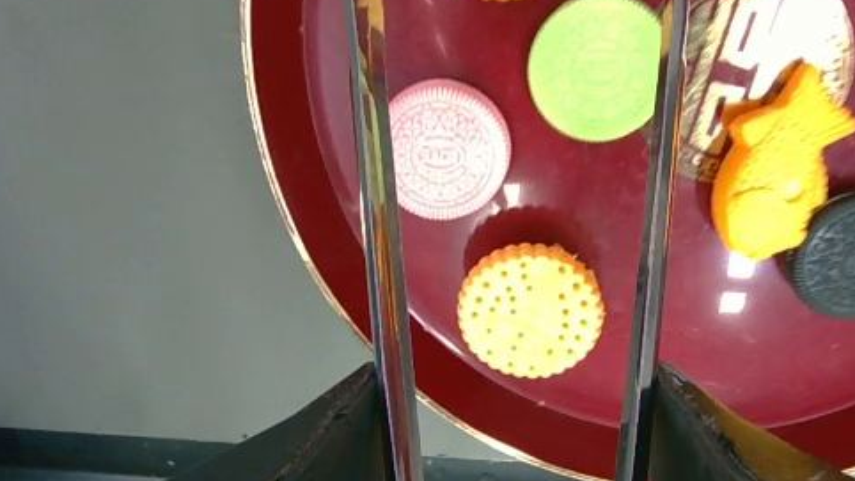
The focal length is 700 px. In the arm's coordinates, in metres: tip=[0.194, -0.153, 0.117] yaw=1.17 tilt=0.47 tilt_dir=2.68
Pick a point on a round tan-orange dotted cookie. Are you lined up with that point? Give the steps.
Round tan-orange dotted cookie: pixel (531, 304)
Where the gripper would land: (510, 250)
Offset right in the picture ≈ 0.006 m
Offset up in the picture ≈ -0.018 m
Picture right, in the arm's axes = (cos(yaw), sin(yaw)) = (cos(1.17), sin(1.17)) = (0.390, 0.921)
Picture up, in the arm's axes = (-sin(yaw), cos(yaw)) = (-0.921, 0.390)
Move = offset right * picture right + offset up * picture up = 0.006 * (0.390, 0.921) + (-0.018) * (-0.921, 0.390) = (0.019, -0.001) m
Target = tip + move = (0.194, -0.153) + (0.019, -0.001) = (0.213, -0.154) m
Distance to move = sqrt(0.019^2 + (-0.001)^2) = 0.019 m
Lined up (within 0.02 m)? 0.019 < 0.02, so yes
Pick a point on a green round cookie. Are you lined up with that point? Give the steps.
Green round cookie: pixel (595, 54)
Where the gripper would land: (510, 250)
Offset right in the picture ≈ 0.026 m
Offset up in the picture ≈ 0.059 m
Picture right, in the arm's axes = (cos(yaw), sin(yaw)) = (cos(1.17), sin(1.17)) = (0.390, 0.921)
Picture up, in the arm's axes = (-sin(yaw), cos(yaw)) = (-0.921, 0.390)
Move = offset right * picture right + offset up * picture up = 0.026 * (0.390, 0.921) + 0.059 * (-0.921, 0.390) = (-0.044, 0.047) m
Target = tip + move = (0.194, -0.153) + (-0.044, 0.047) = (0.150, -0.106) m
Distance to move = sqrt((-0.044)^2 + 0.047^2) = 0.064 m
Lined up (within 0.02 m)? 0.064 >= 0.02, so no
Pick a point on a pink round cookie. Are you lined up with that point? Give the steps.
Pink round cookie: pixel (449, 130)
Where the gripper would land: (510, 250)
Offset right in the picture ≈ -0.019 m
Offset up in the picture ≈ 0.035 m
Picture right, in the arm's axes = (cos(yaw), sin(yaw)) = (cos(1.17), sin(1.17)) = (0.390, 0.921)
Picture up, in the arm's axes = (-sin(yaw), cos(yaw)) = (-0.921, 0.390)
Move = offset right * picture right + offset up * picture up = -0.019 * (0.390, 0.921) + 0.035 * (-0.921, 0.390) = (-0.040, -0.004) m
Target = tip + move = (0.194, -0.153) + (-0.040, -0.004) = (0.154, -0.157) m
Distance to move = sqrt((-0.040)^2 + (-0.004)^2) = 0.040 m
Lined up (within 0.02 m)? 0.040 >= 0.02, so no
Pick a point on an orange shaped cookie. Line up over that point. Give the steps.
Orange shaped cookie: pixel (772, 183)
Where the gripper would land: (510, 250)
Offset right in the picture ≈ 0.083 m
Offset up in the picture ≈ 0.020 m
Picture right, in the arm's axes = (cos(yaw), sin(yaw)) = (cos(1.17), sin(1.17)) = (0.390, 0.921)
Picture up, in the arm's axes = (-sin(yaw), cos(yaw)) = (-0.921, 0.390)
Move = offset right * picture right + offset up * picture up = 0.083 * (0.390, 0.921) + 0.020 * (-0.921, 0.390) = (0.014, 0.084) m
Target = tip + move = (0.194, -0.153) + (0.014, 0.084) = (0.208, -0.069) m
Distance to move = sqrt(0.014^2 + 0.084^2) = 0.085 m
Lined up to begin with (within 0.02 m)? 0.085 >= 0.02, so no
